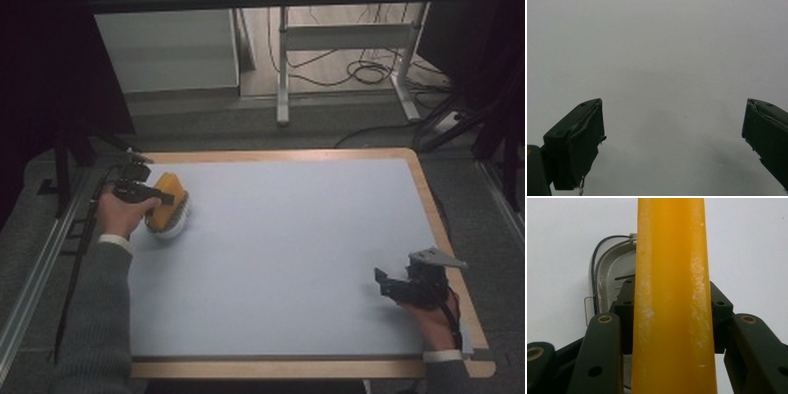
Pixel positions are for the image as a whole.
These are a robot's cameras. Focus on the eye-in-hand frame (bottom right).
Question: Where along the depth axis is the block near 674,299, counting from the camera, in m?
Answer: about 0.074 meters

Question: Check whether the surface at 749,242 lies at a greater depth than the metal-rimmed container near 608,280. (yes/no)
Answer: yes

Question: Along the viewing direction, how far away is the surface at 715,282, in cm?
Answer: about 20.7 centimeters

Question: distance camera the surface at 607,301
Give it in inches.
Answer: about 6.0 inches

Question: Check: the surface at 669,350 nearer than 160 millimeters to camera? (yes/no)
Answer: yes

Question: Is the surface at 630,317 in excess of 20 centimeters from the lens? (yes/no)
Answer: no

